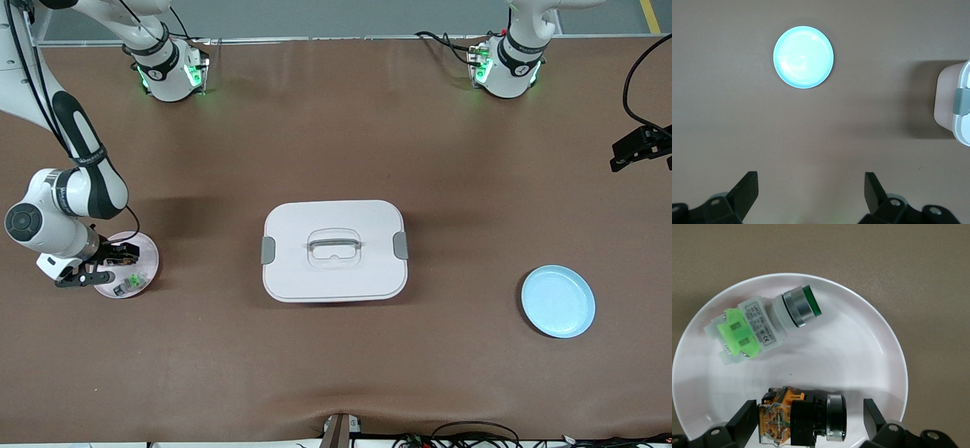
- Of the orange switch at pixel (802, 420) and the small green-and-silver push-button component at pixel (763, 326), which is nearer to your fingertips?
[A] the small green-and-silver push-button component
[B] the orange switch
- B
